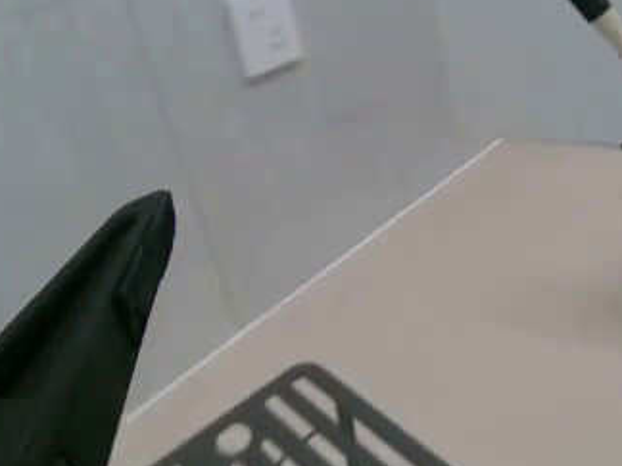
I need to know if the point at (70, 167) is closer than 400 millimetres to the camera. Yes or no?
no
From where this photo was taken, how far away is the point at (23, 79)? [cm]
The point at (23, 79) sits about 54 centimetres away.
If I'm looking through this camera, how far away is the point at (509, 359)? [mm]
It's about 644 millimetres away.
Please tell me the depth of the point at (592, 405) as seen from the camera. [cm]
55 centimetres, roughly.
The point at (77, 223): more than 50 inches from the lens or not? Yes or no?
no
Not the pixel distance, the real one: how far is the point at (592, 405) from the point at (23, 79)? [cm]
It comes to 57 centimetres.
